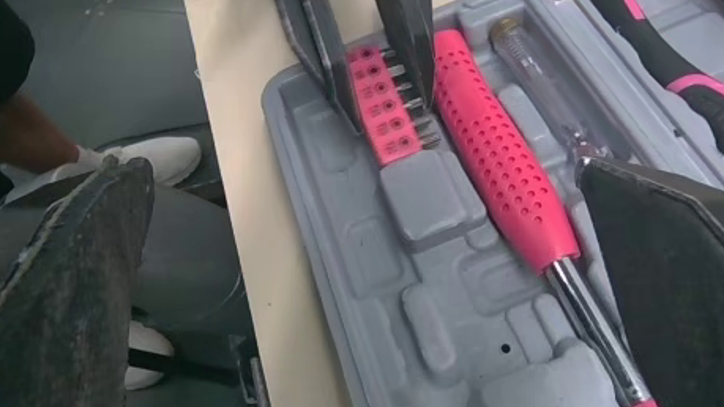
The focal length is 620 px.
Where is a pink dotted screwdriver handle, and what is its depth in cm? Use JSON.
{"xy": [513, 183], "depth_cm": 20.4}
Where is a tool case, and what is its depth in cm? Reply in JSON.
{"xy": [481, 396], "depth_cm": 18.0}
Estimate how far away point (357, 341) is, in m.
0.191
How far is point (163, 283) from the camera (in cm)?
44.4
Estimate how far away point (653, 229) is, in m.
0.079
